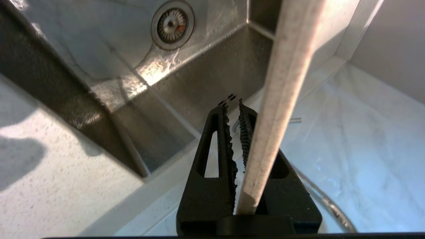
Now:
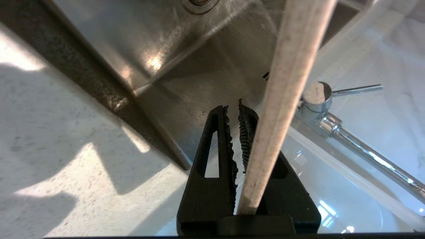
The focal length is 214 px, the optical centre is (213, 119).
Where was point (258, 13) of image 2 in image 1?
[221, 52]
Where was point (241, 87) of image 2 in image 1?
[199, 112]
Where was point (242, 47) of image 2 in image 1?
[205, 79]
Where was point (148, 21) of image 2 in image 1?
[125, 55]
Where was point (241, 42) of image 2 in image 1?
[204, 74]
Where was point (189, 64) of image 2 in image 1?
[159, 89]
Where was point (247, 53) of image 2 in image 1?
[208, 84]
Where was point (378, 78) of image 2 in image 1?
[319, 112]
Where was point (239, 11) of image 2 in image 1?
[204, 50]
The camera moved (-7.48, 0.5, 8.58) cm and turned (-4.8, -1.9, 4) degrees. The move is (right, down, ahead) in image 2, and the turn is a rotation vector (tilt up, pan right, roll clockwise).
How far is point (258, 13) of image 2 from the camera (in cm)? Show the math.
Match in image 1: (221, 52)
Lens distortion: small
Without the rotation = (221, 52) rotated by (4.8, 1.9, -4) degrees = (223, 31)
Parallax in x = 223 - 258 = -35 px
Pixels from centre = 223 - 213 = 10 px
Depth = (focal length * move right - pixels from centre * move ahead) / parallax = (214 * (-7.48) - 10 * 8.58) / (-35) = (-1600.72 - 85.8) / (-35) = -1686.52 / (-35) = 48.2 cm
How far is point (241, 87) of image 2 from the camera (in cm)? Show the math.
Match in image 1: (199, 112)
Lens distortion: small
Without the rotation = (199, 112) rotated by (4.8, 1.9, -4) degrees = (205, 95)
Parallax in x = 205 - 241 = -36 px
Pixels from centre = 205 - 213 = -8 px
Depth = (focal length * move right - pixels from centre * move ahead) / parallax = (214 * (-7.48) - (-8) * 8.58) / (-36) = (-1600.72 - (-68.64)) / (-36) = -1532.08 / (-36) = 42.6 cm
